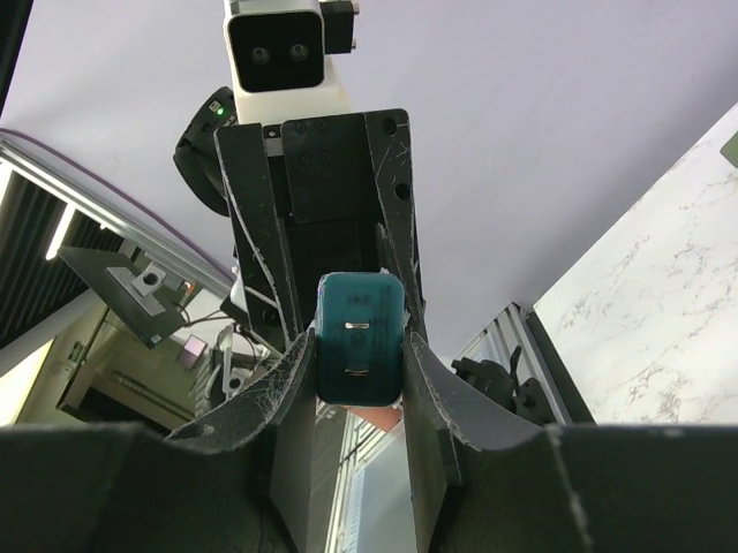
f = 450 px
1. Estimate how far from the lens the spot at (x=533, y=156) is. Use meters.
0.726 meters
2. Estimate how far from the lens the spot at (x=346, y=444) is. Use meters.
1.141 meters
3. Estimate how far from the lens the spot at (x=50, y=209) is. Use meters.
2.771 meters
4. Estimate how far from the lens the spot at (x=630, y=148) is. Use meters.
0.709 meters
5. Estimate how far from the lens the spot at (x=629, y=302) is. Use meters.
0.578 meters
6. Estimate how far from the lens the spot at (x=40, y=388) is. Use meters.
3.961 meters
